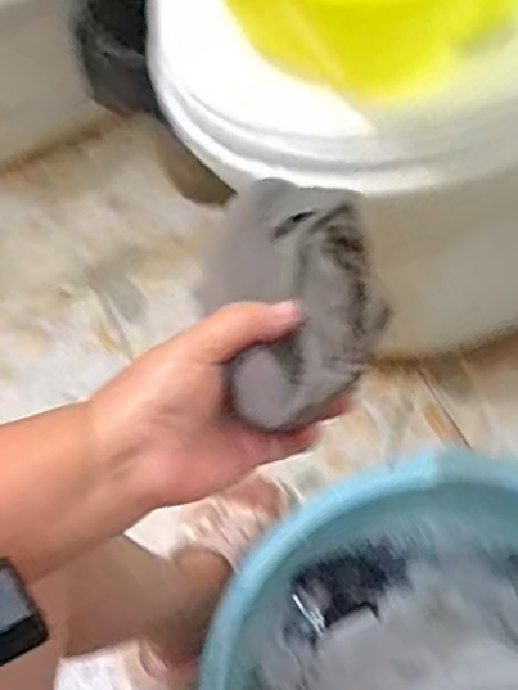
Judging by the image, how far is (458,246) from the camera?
0.787m

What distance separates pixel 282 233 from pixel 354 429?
53.9 centimetres

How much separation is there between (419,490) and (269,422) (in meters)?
0.364

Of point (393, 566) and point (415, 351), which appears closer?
point (393, 566)

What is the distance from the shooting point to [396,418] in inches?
35.78

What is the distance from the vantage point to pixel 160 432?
346 millimetres

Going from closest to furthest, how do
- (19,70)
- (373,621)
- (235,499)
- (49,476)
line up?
(49,476)
(373,621)
(235,499)
(19,70)

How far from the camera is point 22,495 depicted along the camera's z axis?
326 millimetres

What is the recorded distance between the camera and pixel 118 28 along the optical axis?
1056mm

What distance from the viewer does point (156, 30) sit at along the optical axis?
66.5 centimetres

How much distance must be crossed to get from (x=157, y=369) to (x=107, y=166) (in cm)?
89.2

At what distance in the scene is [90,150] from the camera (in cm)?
118.8

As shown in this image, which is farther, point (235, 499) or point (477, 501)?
point (235, 499)

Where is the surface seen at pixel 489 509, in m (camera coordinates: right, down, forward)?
(0.211, 0.150, 0.680)

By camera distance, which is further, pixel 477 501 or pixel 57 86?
pixel 57 86

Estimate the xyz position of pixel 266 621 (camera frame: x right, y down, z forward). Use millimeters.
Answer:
(6, 252, 682)

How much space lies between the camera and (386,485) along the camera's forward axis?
68.3cm

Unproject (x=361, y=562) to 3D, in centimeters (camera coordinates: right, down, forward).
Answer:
(9.6, 20.4, 70.3)

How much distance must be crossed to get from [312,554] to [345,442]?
213mm

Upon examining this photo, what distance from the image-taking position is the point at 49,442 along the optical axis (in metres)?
0.337

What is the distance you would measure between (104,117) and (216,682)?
832 millimetres

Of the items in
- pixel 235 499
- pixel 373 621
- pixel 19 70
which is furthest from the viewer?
pixel 19 70

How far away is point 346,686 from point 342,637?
0.056m
